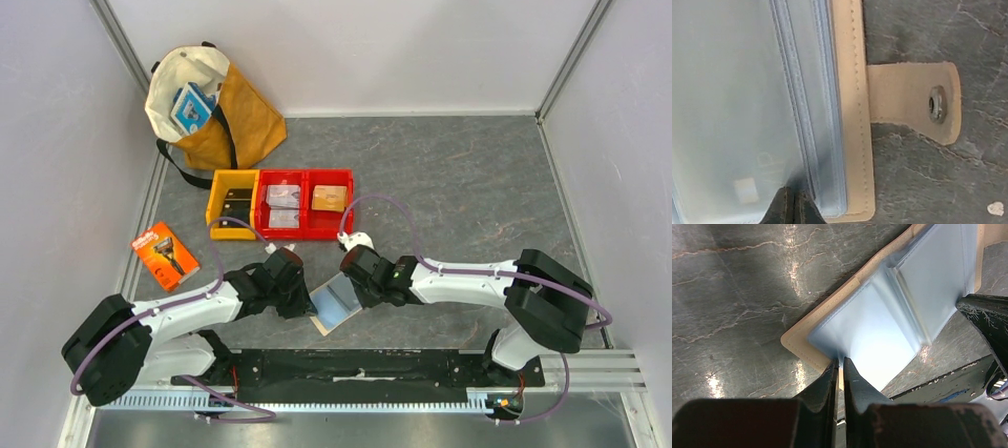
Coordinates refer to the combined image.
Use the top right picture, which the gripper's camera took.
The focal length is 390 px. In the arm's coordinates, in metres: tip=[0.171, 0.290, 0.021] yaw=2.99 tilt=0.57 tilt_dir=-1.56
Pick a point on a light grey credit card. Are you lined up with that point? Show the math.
Light grey credit card: at (716, 112)
Spot straight below the gripper: (794, 190)
Error right in the image ≈ -0.029 m
Error up in the image ≈ 0.033 m
Image right, in the arm's axes = (cos(yaw), sin(yaw)) = (cos(2.99), sin(2.99)) = (-0.989, 0.151)
Image up, in the arm's axes = (-sin(yaw), cos(yaw)) = (-0.151, -0.989)
Move = error right · image right + error up · image up = -0.029 · (-0.989, 0.151) + 0.033 · (-0.151, -0.989) = (0.024, -0.037) m
Target = tip + move = (0.171, 0.290) + (0.024, -0.037) = (0.195, 0.253) m
Length of the move = √(0.024² + (-0.037)²) = 0.044 m
Lined up (within 0.02 m)? 0.044 ≥ 0.02, so no
